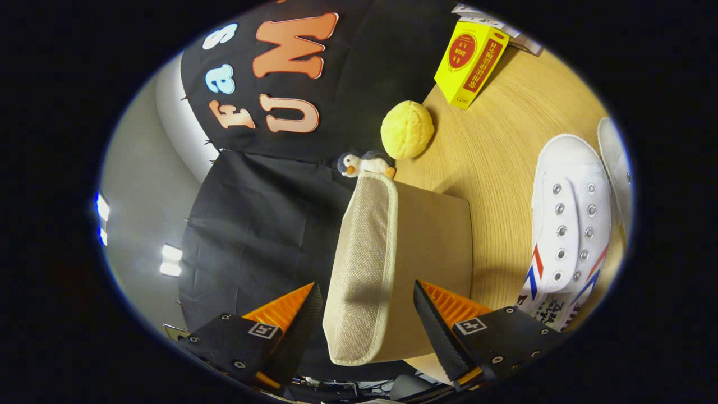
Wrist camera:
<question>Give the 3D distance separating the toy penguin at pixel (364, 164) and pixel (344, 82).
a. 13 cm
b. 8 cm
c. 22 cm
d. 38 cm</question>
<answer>d.</answer>
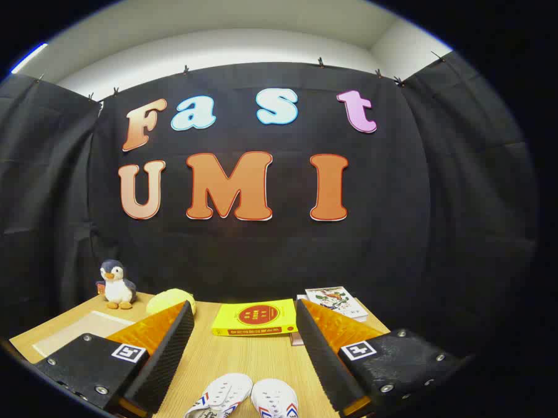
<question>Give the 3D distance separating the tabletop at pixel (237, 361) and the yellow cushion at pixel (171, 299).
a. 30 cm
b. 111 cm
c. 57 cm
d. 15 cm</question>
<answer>a.</answer>
